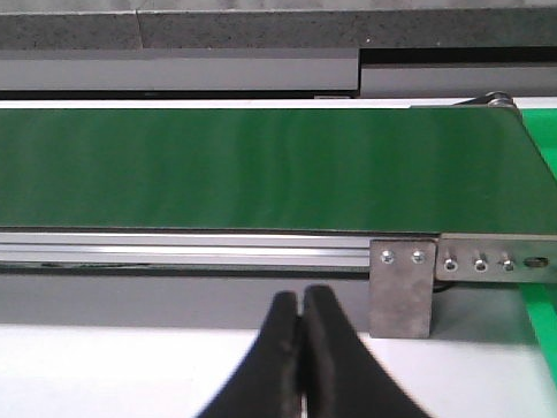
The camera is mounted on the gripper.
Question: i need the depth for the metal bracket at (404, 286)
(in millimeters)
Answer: 303 mm

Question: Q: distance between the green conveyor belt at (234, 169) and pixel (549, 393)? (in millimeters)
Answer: 210 mm

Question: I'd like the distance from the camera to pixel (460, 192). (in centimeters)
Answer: 31.5 cm

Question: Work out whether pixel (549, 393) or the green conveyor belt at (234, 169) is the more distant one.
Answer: The green conveyor belt at (234, 169)

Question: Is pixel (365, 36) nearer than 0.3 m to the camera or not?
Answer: No

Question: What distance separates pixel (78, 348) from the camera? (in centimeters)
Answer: 33.3 cm

